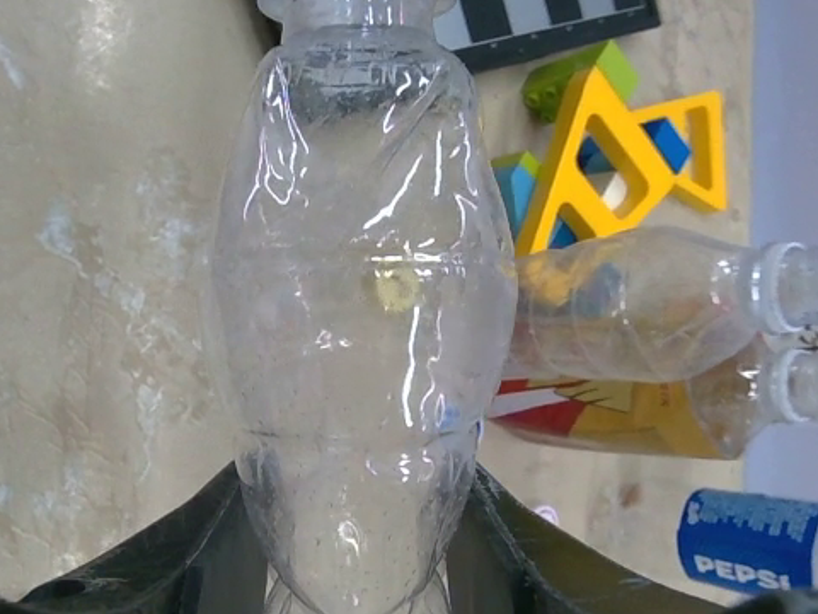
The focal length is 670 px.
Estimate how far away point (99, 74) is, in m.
0.290
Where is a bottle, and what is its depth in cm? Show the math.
Position in the image: (651, 304)
Edges: (681, 231), (681, 379)
Apparent size = 379 − 231 = 148 px
True size ≈ 5.7 cm
Distance from the camera = focal length × true size ÷ apparent size = 670 × 5.7 ÷ 148 = 25.8 cm
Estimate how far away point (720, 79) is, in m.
0.562
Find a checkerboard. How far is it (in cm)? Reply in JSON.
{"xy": [518, 12], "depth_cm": 40.0}
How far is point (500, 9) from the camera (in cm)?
39.1
